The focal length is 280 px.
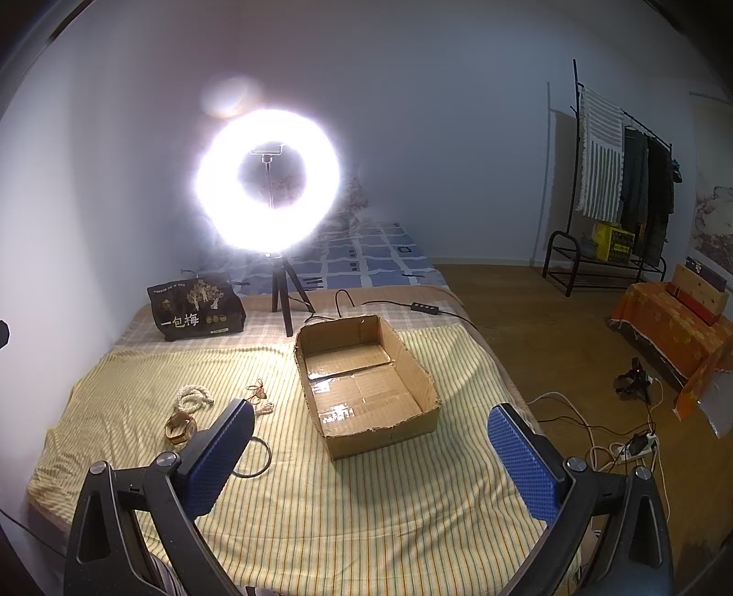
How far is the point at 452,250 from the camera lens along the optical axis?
1969 millimetres

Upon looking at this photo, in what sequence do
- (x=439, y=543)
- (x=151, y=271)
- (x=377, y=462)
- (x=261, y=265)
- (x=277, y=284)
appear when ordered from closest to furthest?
1. (x=439, y=543)
2. (x=377, y=462)
3. (x=277, y=284)
4. (x=151, y=271)
5. (x=261, y=265)

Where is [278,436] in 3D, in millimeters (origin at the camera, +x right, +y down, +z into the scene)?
(-136, 178, 386)

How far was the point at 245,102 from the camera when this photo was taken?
1.27 meters

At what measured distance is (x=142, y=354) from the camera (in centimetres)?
53.0

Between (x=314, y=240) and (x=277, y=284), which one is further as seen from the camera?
(x=314, y=240)

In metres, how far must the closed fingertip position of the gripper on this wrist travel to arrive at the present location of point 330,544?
0.26

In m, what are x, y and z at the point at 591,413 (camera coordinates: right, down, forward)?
(0.807, 0.341, 0.740)

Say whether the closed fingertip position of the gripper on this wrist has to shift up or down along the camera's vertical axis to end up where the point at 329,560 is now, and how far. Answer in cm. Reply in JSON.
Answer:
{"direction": "down", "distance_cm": 23.8}

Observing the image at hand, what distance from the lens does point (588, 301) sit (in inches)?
58.80

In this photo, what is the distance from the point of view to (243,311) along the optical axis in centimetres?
68.2

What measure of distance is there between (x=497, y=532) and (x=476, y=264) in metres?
1.99

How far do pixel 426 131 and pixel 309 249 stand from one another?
44.53 inches

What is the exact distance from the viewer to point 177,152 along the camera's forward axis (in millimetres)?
813

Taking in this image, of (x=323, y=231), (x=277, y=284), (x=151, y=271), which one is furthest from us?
(x=323, y=231)

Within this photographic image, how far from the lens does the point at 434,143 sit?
1.55 m

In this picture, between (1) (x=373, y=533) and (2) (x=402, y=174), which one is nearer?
(1) (x=373, y=533)

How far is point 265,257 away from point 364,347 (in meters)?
0.81

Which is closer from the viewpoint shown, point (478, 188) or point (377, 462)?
point (377, 462)

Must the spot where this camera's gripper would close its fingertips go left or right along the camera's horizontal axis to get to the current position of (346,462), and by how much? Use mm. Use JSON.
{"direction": "left", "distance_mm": 31}

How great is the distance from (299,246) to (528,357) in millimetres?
1146

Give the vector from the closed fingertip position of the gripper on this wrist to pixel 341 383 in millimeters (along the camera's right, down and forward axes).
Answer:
(-47, 76, 355)

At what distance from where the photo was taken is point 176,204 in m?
0.88

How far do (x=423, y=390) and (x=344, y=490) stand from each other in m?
0.19

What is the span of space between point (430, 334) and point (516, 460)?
53.5 cm

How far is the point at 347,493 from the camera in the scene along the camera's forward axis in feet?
1.02

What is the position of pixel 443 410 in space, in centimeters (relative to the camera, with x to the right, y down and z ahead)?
(12.2, 14.8, 42.8)
